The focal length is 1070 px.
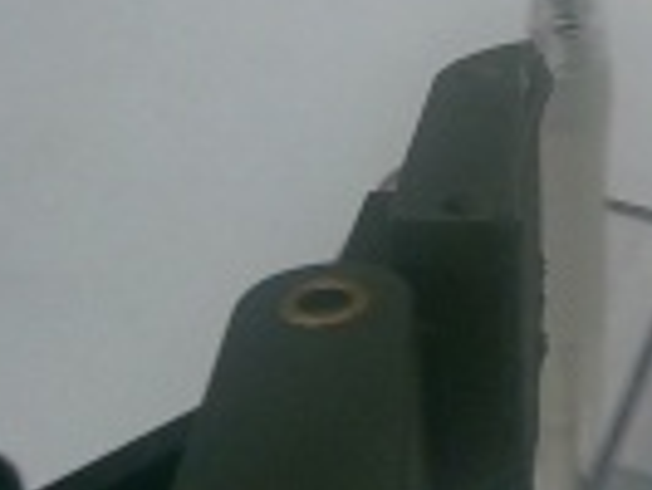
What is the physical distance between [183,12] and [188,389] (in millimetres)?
136

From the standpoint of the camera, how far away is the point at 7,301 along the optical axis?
30.7 cm

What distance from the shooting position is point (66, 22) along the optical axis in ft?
1.213

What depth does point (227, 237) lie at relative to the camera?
0.295 meters

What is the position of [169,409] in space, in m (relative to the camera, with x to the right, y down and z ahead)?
(-0.034, 0.038, 0.270)

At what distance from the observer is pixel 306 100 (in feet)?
1.027

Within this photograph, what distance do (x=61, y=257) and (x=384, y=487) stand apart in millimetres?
260

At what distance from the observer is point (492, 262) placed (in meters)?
0.077

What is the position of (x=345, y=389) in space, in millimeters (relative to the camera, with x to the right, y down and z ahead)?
(2, 9, 69)

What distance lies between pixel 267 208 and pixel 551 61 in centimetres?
19.4

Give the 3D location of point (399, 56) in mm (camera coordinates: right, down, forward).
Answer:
(22, -55, 311)

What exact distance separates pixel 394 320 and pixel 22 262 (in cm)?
25.4

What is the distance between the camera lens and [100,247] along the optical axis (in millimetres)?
308

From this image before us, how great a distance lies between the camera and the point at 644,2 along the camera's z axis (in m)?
0.291

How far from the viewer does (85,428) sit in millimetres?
276

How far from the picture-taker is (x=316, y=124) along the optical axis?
30.7 centimetres
